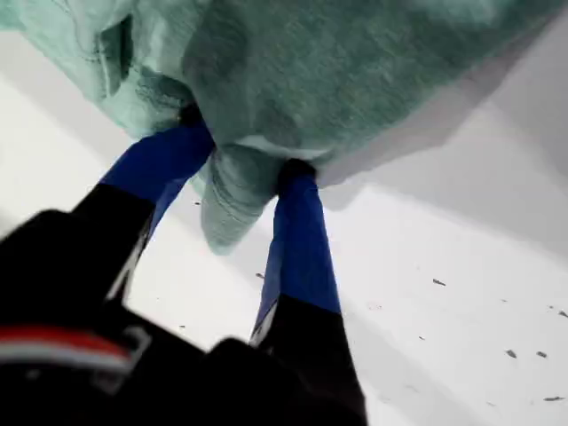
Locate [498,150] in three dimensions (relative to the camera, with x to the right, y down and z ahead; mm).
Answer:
(63, -18, 127)

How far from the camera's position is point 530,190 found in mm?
132

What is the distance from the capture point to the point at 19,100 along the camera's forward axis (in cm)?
21.5

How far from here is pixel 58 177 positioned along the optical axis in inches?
9.67

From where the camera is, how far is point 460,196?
0.143 m

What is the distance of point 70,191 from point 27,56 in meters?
0.082

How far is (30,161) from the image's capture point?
247 mm

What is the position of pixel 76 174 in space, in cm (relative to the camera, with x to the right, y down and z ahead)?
(-11.0, -2.1, 23.5)

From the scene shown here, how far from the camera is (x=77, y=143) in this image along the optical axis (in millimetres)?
217

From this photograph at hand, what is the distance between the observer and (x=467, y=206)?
0.467 feet

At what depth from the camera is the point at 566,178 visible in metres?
0.126

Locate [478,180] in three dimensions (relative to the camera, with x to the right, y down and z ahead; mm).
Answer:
(61, -10, 136)

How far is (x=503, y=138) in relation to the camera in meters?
0.126
